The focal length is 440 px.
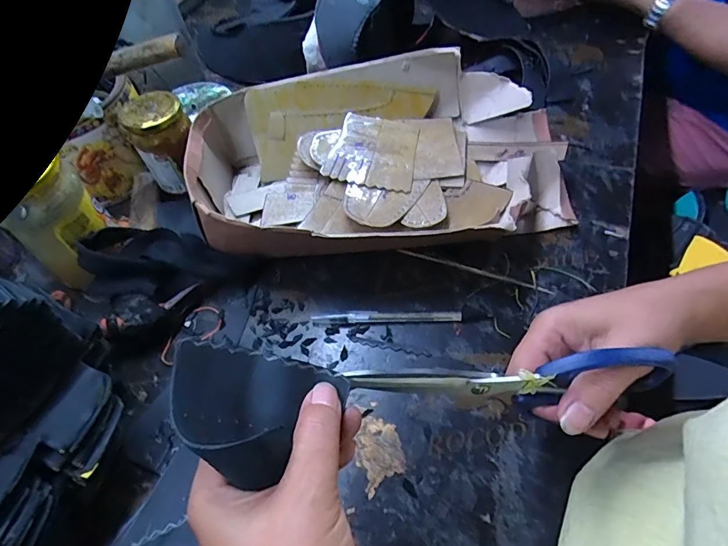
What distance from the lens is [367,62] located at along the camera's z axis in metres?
0.463

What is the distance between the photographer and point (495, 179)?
45.2cm

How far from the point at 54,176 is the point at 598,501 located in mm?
473

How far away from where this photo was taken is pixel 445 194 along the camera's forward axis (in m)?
0.435

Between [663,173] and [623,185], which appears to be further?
[663,173]

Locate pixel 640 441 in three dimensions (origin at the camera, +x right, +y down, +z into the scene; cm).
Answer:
(19.0, 11.6, 30.2)

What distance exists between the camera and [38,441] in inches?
11.08

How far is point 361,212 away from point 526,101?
0.670 ft

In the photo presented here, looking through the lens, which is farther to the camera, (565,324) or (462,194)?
(462,194)

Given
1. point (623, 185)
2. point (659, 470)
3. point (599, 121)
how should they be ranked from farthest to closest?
1. point (599, 121)
2. point (623, 185)
3. point (659, 470)

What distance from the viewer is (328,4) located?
0.513m

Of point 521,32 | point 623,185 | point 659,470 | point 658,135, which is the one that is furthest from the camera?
point 658,135

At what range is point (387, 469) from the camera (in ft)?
1.067

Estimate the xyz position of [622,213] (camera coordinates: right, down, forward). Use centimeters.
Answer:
(25.9, -6.0, 43.8)

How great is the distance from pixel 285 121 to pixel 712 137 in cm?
65.1

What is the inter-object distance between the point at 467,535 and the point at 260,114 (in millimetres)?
436

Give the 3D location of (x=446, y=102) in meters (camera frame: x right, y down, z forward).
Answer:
(0.090, -0.187, 0.480)

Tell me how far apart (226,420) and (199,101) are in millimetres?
445

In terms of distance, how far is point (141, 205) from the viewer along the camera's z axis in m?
0.473

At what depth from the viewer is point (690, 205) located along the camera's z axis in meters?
0.632

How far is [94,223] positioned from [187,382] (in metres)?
0.280

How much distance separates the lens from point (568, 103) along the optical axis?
1.758ft

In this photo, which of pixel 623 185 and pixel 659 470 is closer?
pixel 659 470
